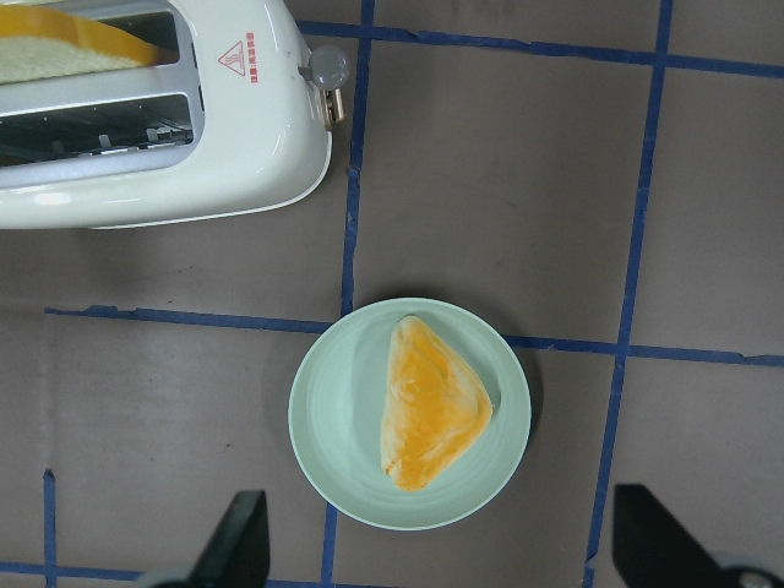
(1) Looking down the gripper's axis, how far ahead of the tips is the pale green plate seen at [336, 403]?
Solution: Projected onto the approach axis, the distance from the fingertips to the pale green plate seen at [336, 403] comes to 31.9 cm.
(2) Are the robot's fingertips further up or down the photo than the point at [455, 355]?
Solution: The robot's fingertips are further down in the photo.
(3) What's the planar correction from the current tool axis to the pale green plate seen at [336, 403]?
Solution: Aligning the claw with the pale green plate seen at [336, 403] in the gripper's frame takes 6.3 cm left and 6.5 cm down.
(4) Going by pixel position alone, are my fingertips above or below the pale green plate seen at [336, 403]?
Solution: The fingertips appear below the pale green plate seen at [336, 403] in the picture.
